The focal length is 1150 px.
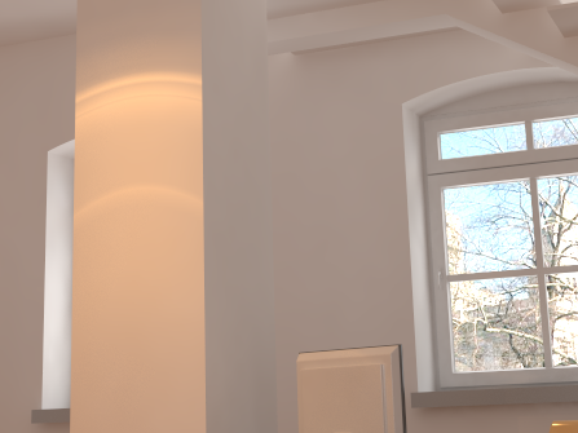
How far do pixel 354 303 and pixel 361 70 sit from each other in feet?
4.45

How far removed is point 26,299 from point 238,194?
2.75 m

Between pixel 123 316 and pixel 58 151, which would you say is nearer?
pixel 123 316

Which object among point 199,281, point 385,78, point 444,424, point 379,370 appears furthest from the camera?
point 385,78

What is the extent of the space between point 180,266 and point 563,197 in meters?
4.20

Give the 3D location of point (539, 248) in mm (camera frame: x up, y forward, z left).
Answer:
(-182, 6477, -1420)

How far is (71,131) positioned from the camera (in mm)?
7439

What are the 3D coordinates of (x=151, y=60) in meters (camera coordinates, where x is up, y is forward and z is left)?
(0.68, 5.00, 0.60)

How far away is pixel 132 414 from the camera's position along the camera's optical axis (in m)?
4.79

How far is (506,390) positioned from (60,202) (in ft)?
10.5

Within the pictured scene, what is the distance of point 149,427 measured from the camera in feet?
15.6

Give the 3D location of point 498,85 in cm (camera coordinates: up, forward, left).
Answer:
(76, 662, -122)

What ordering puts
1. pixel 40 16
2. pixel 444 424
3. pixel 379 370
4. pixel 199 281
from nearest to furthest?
pixel 379 370
pixel 199 281
pixel 444 424
pixel 40 16

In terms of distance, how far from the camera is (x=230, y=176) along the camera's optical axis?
506cm

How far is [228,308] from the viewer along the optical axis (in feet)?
16.2

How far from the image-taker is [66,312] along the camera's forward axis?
24.8ft

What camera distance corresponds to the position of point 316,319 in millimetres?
6593

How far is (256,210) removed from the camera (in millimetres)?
5283

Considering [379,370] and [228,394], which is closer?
[379,370]

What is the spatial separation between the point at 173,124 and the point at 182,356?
97cm

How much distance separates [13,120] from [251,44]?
278 centimetres

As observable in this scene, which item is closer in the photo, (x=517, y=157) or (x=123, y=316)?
(x=123, y=316)

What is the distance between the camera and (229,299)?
16.2ft
